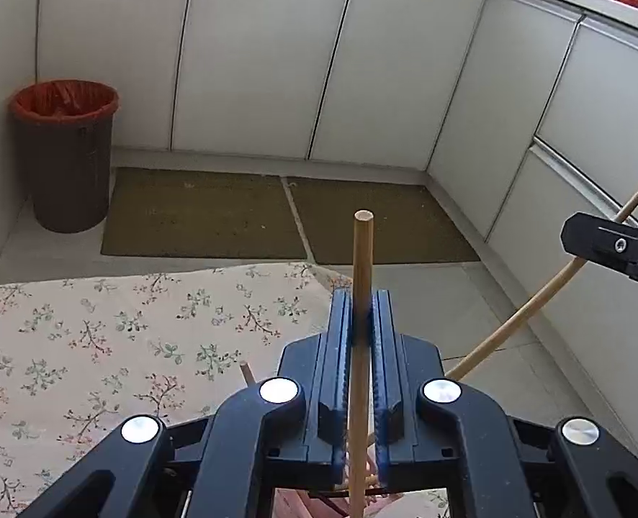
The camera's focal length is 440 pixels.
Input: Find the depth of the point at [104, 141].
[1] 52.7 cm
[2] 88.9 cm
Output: 2
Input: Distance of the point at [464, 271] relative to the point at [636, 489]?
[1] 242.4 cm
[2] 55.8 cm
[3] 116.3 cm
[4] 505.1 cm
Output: 3
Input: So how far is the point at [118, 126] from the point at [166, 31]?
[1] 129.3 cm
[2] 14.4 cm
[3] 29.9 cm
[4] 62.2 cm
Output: 3
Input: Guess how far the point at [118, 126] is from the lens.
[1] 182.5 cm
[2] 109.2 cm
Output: 2
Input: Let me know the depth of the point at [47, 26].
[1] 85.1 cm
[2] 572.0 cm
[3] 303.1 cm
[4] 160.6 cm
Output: 1
